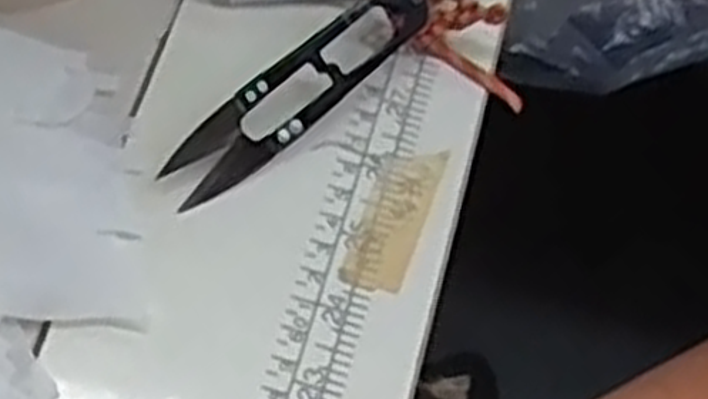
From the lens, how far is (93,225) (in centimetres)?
33.6

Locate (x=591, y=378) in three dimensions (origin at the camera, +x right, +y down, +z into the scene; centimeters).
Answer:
(25.1, 19.1, 124.5)

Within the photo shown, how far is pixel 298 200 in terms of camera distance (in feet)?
1.167

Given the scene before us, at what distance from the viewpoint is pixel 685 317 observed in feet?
3.814

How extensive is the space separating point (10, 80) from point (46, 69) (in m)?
0.013

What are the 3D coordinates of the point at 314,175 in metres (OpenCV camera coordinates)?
(-0.013, -0.007, 0.360)

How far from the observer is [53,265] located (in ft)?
1.079

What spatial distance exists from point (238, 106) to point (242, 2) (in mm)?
44

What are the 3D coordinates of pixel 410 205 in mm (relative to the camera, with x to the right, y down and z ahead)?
(17, 2, 358)

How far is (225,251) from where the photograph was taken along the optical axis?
343 mm

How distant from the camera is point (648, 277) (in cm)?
115.5

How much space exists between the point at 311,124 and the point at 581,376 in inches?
37.04

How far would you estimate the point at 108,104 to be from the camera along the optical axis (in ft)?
1.182

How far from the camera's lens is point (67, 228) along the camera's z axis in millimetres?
334

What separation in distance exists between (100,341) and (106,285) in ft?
0.056

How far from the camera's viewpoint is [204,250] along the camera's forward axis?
1.121 feet

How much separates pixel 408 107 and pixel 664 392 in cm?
11.9
